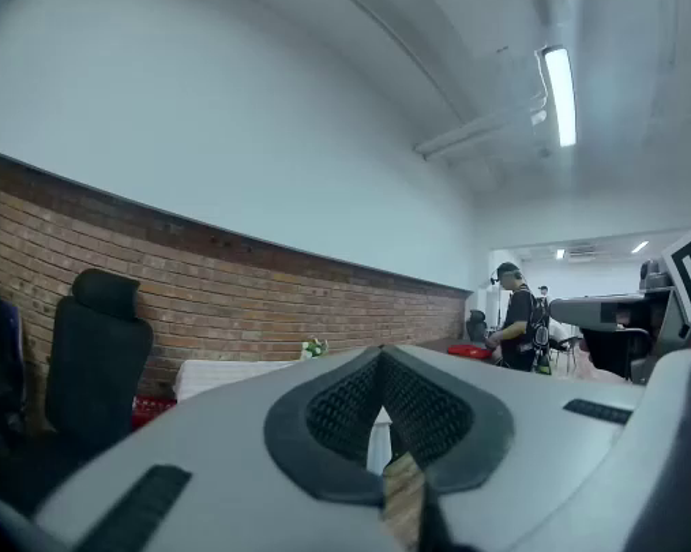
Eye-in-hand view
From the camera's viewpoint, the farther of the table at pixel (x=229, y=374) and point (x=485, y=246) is point (x=485, y=246).
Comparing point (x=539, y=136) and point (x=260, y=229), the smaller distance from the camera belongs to point (x=260, y=229).
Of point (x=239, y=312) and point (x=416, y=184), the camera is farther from point (x=416, y=184).
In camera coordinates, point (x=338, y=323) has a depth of 5 feet.
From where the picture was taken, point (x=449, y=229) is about 7 feet away.
